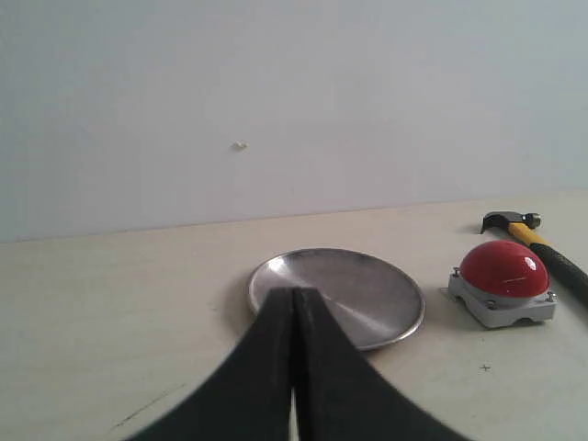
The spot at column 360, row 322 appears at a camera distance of 48.1 centimetres.
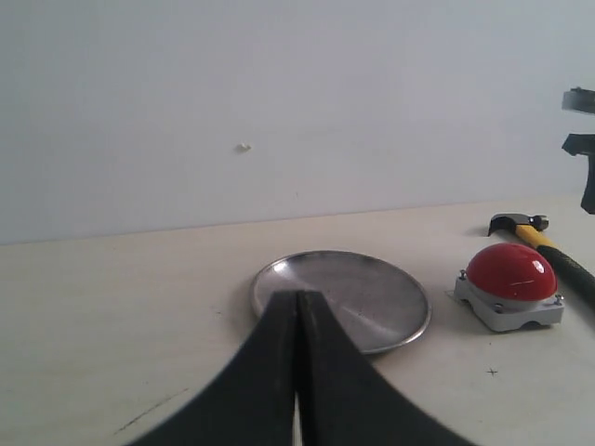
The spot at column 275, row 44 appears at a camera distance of 64.0 centimetres.
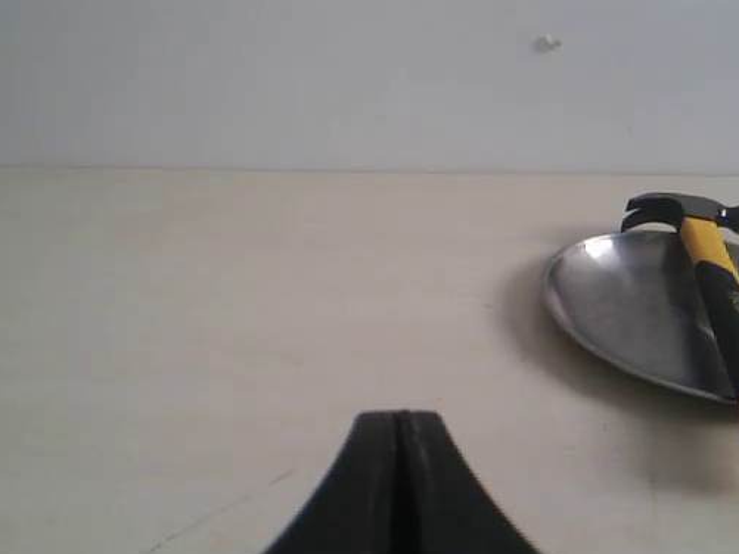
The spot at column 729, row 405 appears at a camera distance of 40.5 centimetres.
